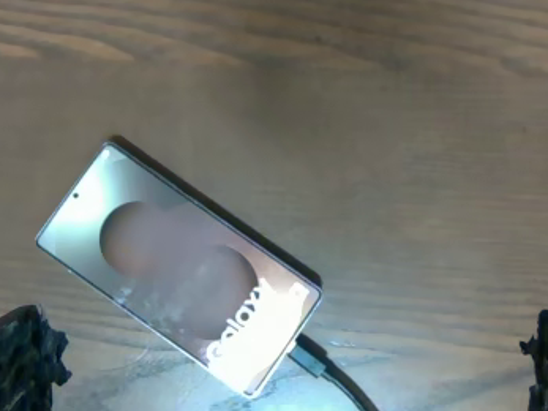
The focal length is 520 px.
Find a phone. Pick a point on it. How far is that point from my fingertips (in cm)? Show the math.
Where the fingertips would meet: pixel (301, 340), depth ≈ 9.5 cm
Phone: pixel (180, 263), depth ≈ 30.9 cm
Ahead = object depth - fingertip depth = 30.9 - 9.5 = 21.4 cm
Right of the fingertips ≈ -7.5 cm
Down from the fingertips ≈ 2.9 cm
Straight-line distance = √(ahead² + right² + down²) = √(21.4² + (-7.5)² + 2.9²) = 22.9 cm
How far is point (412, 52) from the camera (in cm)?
33.9
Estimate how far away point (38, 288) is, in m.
0.313
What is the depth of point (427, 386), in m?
0.315
